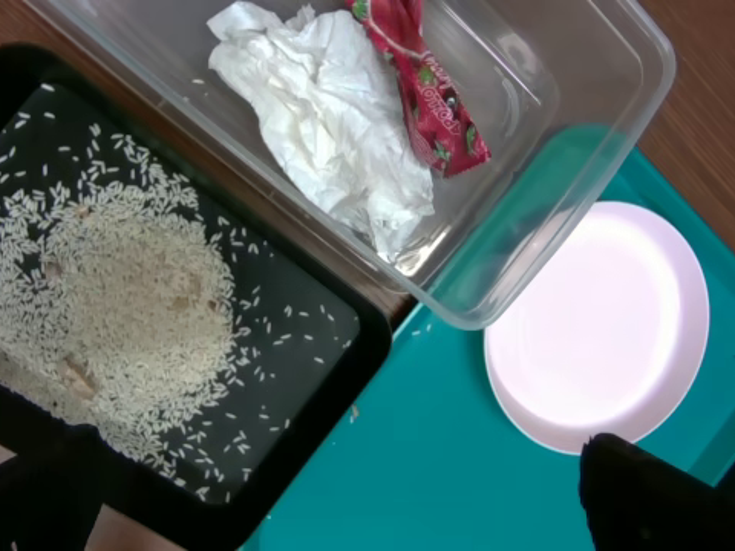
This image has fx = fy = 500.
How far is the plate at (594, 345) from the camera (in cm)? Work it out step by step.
Actual span ≈ 18.6 cm
Edge pixels: (525, 432), (688, 245)
Apparent span = sqrt((688 - 525)^2 + (432 - 245)^2) = 248 px
Distance = focal length * actual span / apparent span = 500 * 18.6 / 248 = 37.5 cm
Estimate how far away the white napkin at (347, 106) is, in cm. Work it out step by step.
Actual span ≈ 8.7 cm
Edge pixels: (276, 157), (393, 74)
Apparent span = sqrt((393 - 276)^2 + (157 - 74)^2) = 143 px
Distance = focal length * actual span / apparent span = 500 * 8.7 / 143 = 30.4 cm
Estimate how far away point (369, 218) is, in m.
0.303
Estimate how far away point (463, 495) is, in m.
0.374
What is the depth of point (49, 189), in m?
0.294
